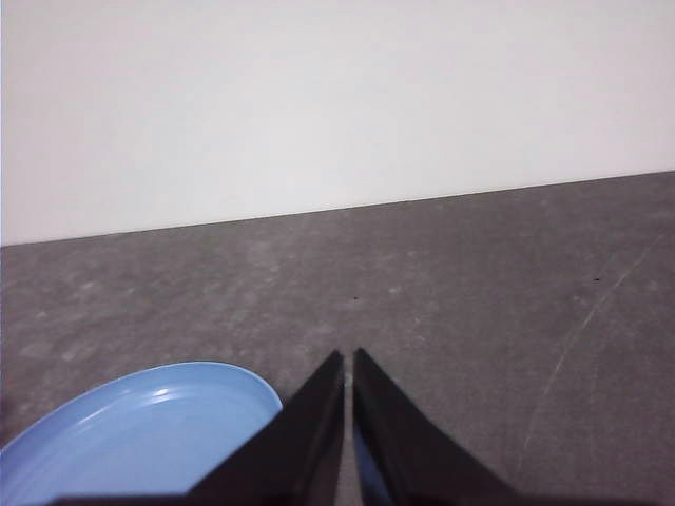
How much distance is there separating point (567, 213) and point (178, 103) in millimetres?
560

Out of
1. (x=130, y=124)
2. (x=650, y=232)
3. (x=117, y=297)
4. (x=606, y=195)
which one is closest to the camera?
(x=650, y=232)

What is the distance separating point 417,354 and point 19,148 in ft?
2.394

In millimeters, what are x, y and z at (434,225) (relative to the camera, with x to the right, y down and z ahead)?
(117, -35, 632)

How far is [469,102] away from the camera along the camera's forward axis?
661mm

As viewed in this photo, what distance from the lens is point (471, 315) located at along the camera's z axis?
1.387 feet

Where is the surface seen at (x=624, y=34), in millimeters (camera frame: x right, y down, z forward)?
(356, -278, 607)

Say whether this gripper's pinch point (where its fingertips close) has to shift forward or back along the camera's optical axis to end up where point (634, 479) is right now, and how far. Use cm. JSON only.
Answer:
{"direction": "forward", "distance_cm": 13.2}

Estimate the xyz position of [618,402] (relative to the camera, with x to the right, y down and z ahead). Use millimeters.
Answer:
(174, 97, 306)

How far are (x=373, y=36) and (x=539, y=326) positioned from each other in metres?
0.443

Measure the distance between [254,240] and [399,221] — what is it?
0.684 ft

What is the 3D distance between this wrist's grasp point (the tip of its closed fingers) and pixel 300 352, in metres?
0.298

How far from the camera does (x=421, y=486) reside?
0.067 m

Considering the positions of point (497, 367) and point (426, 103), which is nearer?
point (497, 367)

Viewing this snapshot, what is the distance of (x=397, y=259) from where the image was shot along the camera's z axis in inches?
21.82

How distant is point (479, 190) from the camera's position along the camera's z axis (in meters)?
0.715

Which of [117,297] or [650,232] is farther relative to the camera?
[117,297]

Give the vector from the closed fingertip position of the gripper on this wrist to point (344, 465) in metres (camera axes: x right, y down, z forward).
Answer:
(-0.002, 0.102, 0.171)

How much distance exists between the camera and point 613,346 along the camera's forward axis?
357 mm

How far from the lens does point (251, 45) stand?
0.658 metres

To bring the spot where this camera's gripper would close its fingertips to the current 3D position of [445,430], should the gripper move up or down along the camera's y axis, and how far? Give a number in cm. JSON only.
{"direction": "down", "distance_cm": 8.6}

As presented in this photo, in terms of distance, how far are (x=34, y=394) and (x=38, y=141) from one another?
493mm

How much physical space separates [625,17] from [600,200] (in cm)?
23.2

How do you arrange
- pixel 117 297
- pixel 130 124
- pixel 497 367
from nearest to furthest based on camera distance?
1. pixel 497 367
2. pixel 117 297
3. pixel 130 124

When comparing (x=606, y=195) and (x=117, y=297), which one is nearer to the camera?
(x=117, y=297)

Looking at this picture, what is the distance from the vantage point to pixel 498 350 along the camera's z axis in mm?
373

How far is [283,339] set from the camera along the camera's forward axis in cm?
43.5
